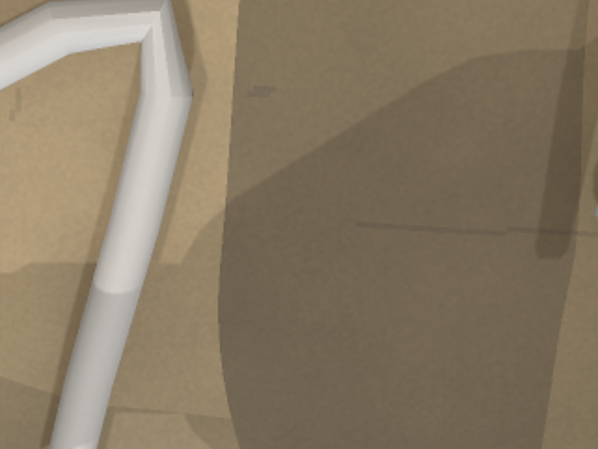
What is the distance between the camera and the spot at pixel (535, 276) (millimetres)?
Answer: about 143 mm
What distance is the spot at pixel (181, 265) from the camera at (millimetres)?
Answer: about 136 mm
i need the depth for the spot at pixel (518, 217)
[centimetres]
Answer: about 14.0 cm
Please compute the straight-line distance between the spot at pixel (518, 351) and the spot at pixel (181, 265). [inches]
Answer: about 1.9 in
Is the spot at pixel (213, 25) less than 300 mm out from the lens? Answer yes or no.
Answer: yes
